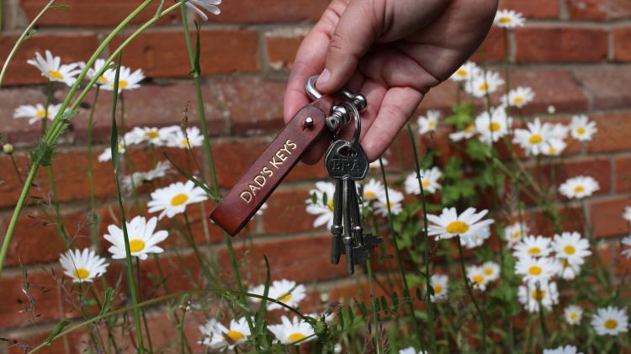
How far does the camera sit from the red brick located at (x=177, y=58)? Tell me briefly.
Answer: It's about 141 centimeters away.
Is the spot at pixel (x=276, y=149) or the spot at pixel (x=602, y=142) the nearer one? Tell me briefly.
Answer: Going with the spot at pixel (x=276, y=149).
Kindly provide the distance between the spot at pixel (x=276, y=149) and the red brick located at (x=177, y=58). Tell me briefly.
Answer: Somewhere around 56 centimeters.
Distance of the spot at pixel (x=592, y=77) from the lens? Tell me briefly.
Answer: The camera is 173 centimeters from the spot at pixel (x=592, y=77).
Give me the depth of the spot at pixel (x=629, y=155). Tell me briefly.
Answer: Approximately 174 centimeters.
Distance of the spot at pixel (x=602, y=142) relative to the spot at pixel (x=592, y=77)? Tell me briefly.
Answer: It's about 10 centimeters.
